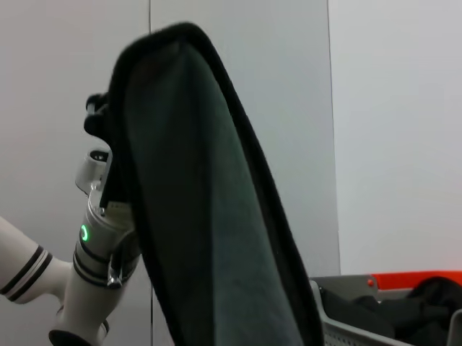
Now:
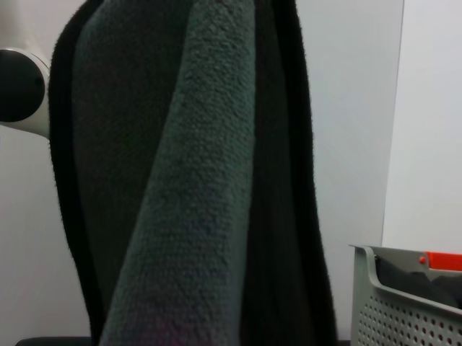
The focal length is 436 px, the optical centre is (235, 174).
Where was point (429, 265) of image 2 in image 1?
[377, 287]
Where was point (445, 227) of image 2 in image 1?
[392, 244]
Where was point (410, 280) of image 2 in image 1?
[352, 310]
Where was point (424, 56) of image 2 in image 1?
[355, 84]
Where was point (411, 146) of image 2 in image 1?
[353, 169]
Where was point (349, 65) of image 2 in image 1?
[287, 98]
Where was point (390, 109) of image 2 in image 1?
[331, 135]
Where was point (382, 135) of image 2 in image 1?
[327, 160]
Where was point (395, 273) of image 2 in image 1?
[339, 305]
